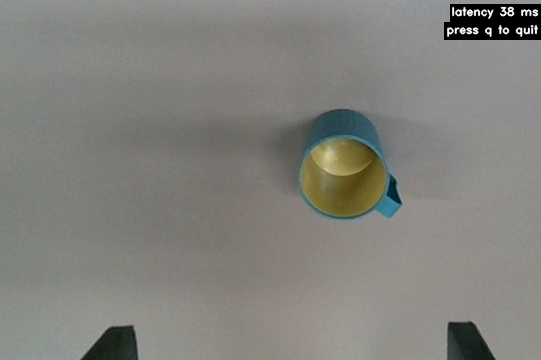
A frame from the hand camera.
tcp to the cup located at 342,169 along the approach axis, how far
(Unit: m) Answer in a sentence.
Only counting the approach direction, the cup located at 342,169 is forward of the fingertip plane by 0.394 m.
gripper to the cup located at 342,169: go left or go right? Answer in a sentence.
With respect to the fingers, the cup located at 342,169 is located on the right.
